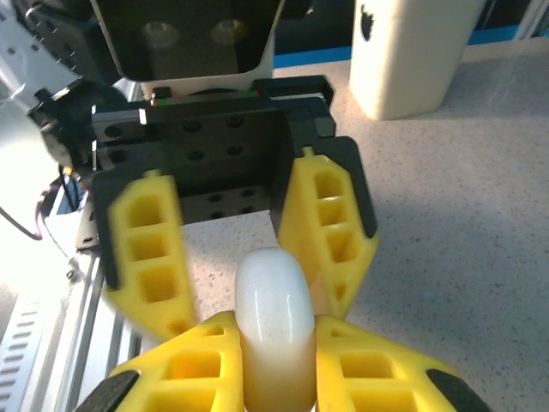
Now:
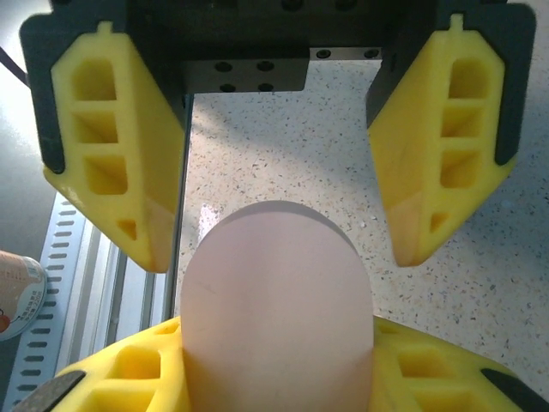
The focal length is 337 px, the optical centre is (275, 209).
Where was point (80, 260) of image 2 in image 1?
[29, 386]
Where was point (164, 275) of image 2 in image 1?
hidden
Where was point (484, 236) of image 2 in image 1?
[414, 324]
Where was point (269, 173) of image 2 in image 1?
[225, 282]
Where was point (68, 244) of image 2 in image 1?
[17, 369]
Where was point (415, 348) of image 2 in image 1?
on the gripper
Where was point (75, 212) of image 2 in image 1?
[30, 333]
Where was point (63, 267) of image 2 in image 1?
[7, 397]
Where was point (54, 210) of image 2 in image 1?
[6, 334]
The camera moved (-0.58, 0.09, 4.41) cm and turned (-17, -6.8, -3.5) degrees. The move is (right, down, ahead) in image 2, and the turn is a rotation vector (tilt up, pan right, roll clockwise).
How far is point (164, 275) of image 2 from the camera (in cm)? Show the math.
In image 1: hidden, so can't triangulate
Estimated depth ≈ 29.4 cm
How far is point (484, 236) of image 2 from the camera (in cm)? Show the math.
In image 1: (414, 324)
Lens distortion: small
Without the rotation = (414, 324) rotated by (17, 6.8, 3.5) degrees = (449, 232)
Parallax in x = 449 - 484 = -35 px
Pixels from centre = 449 - 275 = 174 px
Depth = (focal length * move right - pixels from centre * move ahead) / parallax = (337 * (-0.58) - 174 * 4.41) / (-35) = (-195.46 - 767.34) / (-35) = -962.8 / (-35) = 27.5 cm
